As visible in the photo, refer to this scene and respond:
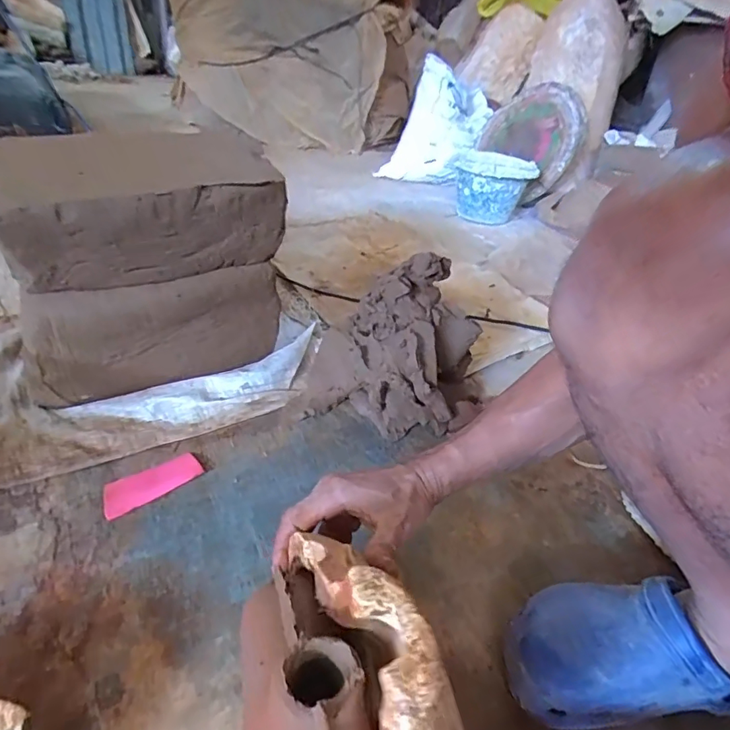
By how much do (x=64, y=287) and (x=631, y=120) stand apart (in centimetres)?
185.0

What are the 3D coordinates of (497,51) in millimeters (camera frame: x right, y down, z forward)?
(489, -1151, 1754)

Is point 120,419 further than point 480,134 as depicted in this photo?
No

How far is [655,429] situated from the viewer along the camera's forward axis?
247 millimetres

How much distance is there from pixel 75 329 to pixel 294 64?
1.827m

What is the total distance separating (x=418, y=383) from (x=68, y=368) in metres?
0.448

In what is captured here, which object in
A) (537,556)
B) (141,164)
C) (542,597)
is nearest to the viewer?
(542,597)

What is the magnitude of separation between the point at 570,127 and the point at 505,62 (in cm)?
58.5

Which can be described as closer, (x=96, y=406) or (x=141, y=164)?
(x=96, y=406)

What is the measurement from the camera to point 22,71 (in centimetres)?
159.9

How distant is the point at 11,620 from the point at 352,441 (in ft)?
1.309

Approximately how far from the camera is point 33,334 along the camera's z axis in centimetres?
57.0

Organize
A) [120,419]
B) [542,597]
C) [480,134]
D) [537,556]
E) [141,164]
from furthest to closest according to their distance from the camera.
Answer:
[480,134], [141,164], [120,419], [537,556], [542,597]

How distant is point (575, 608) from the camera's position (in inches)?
17.35

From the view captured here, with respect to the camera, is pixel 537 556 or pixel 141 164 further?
pixel 141 164

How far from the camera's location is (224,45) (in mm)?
2014

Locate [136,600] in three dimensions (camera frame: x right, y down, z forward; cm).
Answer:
(-22.0, 22.6, 45.9)

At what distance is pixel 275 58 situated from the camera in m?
1.942

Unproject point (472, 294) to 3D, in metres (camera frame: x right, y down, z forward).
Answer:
(0.231, -0.153, 1.027)

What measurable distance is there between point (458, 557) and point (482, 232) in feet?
3.353

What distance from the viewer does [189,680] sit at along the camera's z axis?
0.406 metres

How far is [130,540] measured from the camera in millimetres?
506

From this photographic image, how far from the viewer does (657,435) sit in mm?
249
